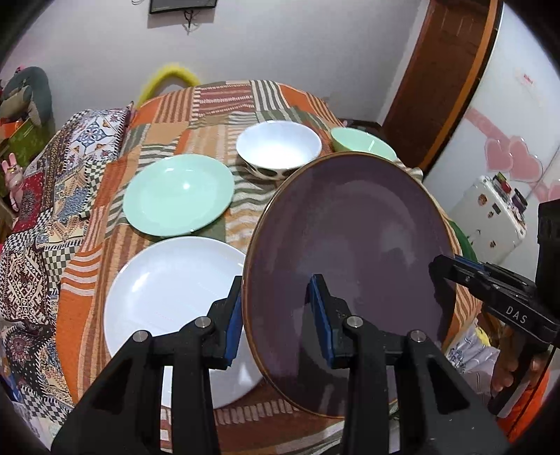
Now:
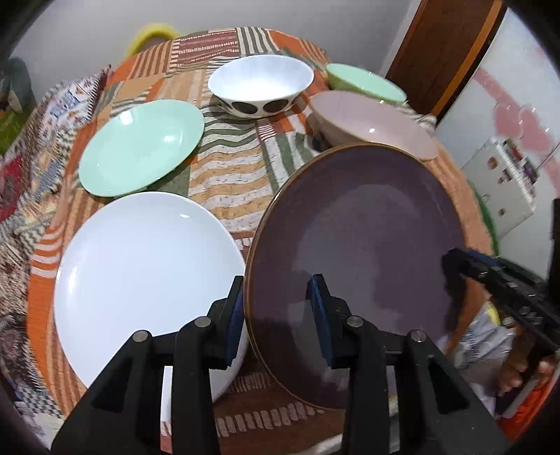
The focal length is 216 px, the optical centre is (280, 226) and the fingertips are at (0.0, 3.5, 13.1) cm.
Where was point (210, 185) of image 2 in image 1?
[244, 236]
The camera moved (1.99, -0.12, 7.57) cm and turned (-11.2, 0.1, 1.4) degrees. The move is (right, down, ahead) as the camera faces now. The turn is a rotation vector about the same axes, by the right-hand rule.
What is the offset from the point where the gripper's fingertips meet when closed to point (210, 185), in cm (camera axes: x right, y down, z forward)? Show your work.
In image 1: (244, 236)
Lens distortion: too large to triangulate
Depth: about 19.7 cm
Right of the camera: about -6.8 cm
Down from the camera: about -3.9 cm
Offset = (right, down, depth) - fingertips = (-6.8, -3.9, 19.7) - (0.0, 3.5, 13.1) = (-6.8, -7.4, 6.6) cm
Would the fingertips close on that exact spot? no
